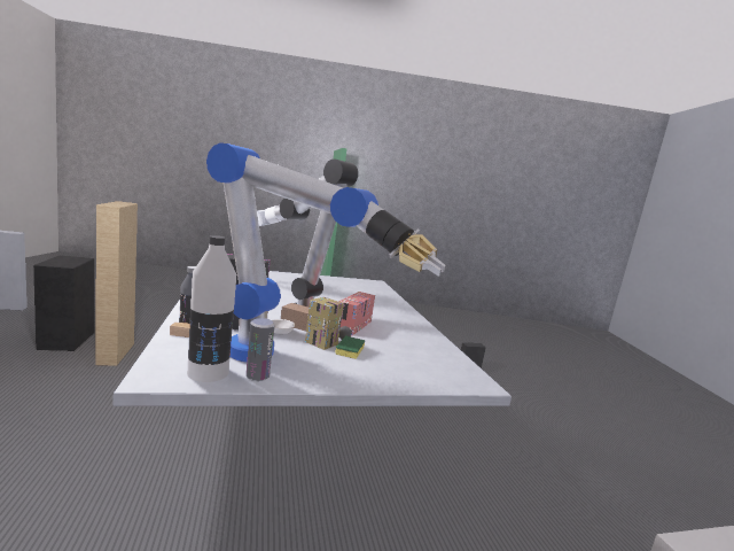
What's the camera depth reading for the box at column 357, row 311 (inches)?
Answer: 48.9
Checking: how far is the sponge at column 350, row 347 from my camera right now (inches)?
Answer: 43.1
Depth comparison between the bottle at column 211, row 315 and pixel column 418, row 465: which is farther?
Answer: pixel column 418, row 465
